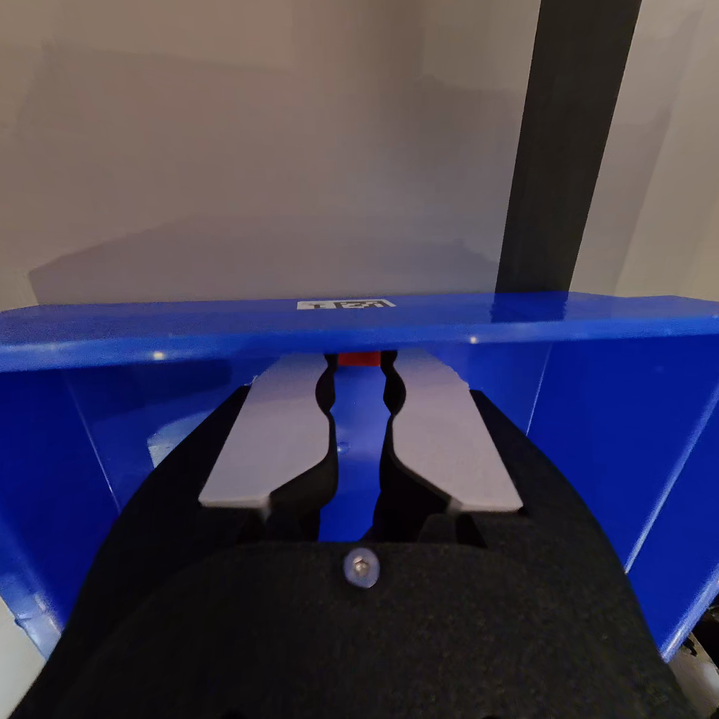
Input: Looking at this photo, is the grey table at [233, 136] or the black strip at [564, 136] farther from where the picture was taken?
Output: The black strip
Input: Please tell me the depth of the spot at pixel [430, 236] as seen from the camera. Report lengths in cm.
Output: About 15 cm
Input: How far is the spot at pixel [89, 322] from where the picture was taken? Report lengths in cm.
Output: About 7 cm
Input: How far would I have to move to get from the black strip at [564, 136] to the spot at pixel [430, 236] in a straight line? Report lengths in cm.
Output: About 8 cm
